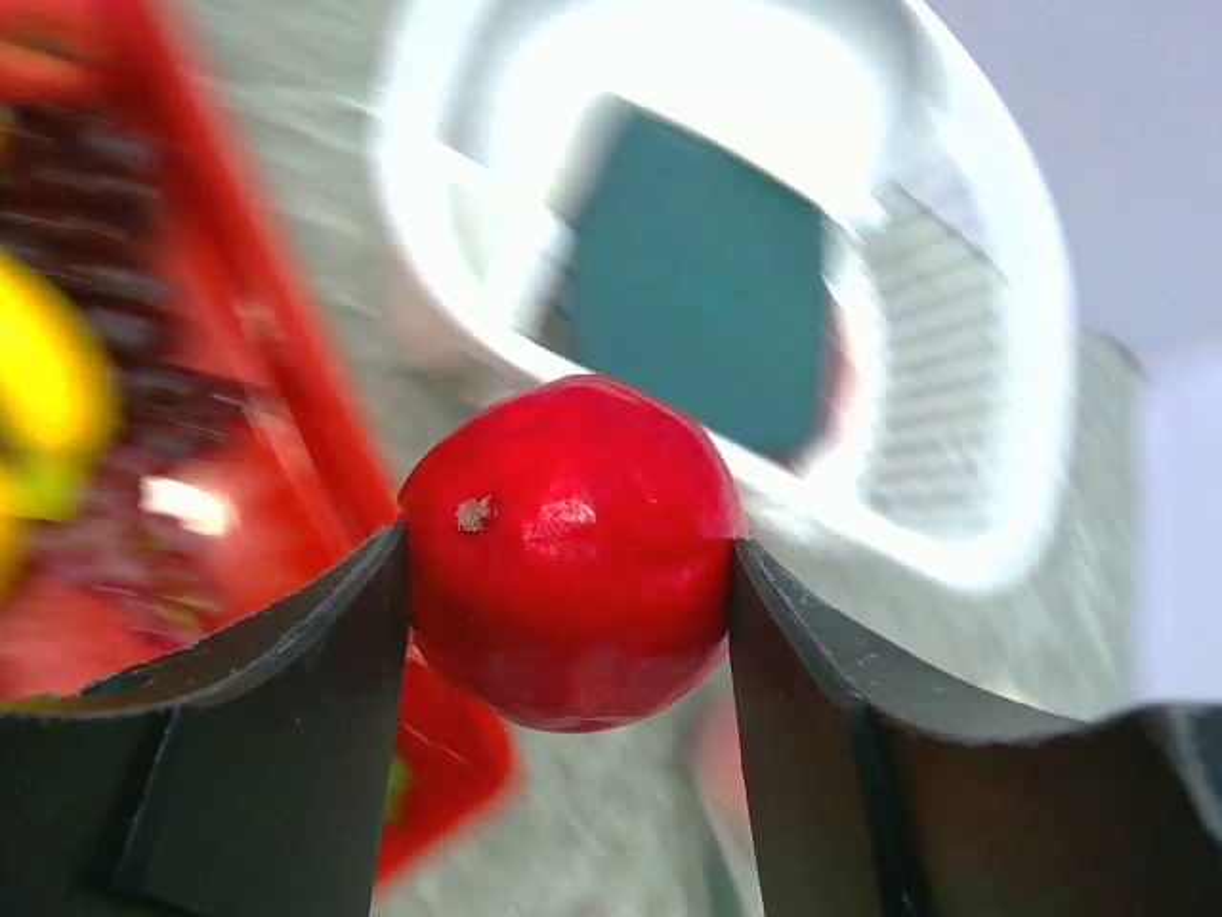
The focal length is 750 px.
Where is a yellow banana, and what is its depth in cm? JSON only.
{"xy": [58, 373], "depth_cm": 27.3}
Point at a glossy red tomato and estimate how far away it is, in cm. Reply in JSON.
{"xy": [575, 520], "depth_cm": 12.5}
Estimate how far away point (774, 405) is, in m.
0.433
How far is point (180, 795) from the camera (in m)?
0.063
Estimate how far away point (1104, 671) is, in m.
0.711
